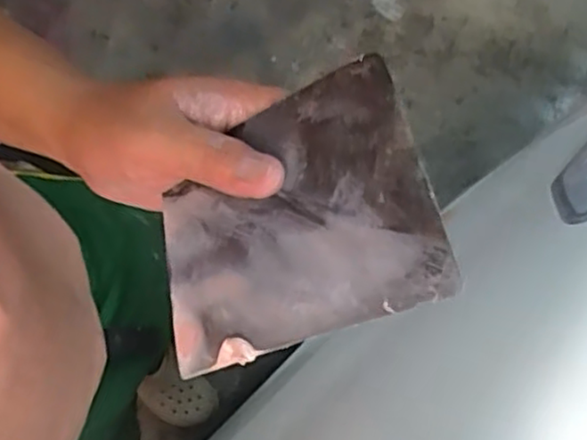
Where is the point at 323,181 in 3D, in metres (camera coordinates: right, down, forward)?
(0.012, -0.015, 0.270)

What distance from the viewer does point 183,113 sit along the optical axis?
0.295 meters

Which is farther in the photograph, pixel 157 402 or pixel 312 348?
pixel 157 402

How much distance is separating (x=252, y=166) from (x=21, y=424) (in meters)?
0.218

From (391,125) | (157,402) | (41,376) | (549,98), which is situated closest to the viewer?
(391,125)

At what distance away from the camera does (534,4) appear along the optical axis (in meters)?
1.557

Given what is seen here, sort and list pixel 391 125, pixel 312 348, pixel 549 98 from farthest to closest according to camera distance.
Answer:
pixel 549 98
pixel 312 348
pixel 391 125

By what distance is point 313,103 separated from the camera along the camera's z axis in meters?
0.275

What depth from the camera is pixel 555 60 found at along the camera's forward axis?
1.534 m

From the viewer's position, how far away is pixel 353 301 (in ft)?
0.845

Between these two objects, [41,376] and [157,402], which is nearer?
[41,376]

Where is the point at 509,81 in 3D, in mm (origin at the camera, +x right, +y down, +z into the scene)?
(483, -311, 1554)

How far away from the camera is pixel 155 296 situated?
25.83 inches

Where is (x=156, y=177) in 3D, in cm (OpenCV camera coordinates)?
(-5.7, -1.8, 29.1)

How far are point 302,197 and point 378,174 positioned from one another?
35 mm

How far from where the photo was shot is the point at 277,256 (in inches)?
11.14

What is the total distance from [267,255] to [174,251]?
5.7 centimetres

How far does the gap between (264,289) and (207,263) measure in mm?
35

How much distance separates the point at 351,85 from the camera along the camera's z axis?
0.265 m

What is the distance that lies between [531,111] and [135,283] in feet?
3.844

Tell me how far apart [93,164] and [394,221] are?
135 millimetres

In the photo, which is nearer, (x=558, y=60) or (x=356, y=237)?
(x=356, y=237)

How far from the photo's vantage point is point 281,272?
282 millimetres
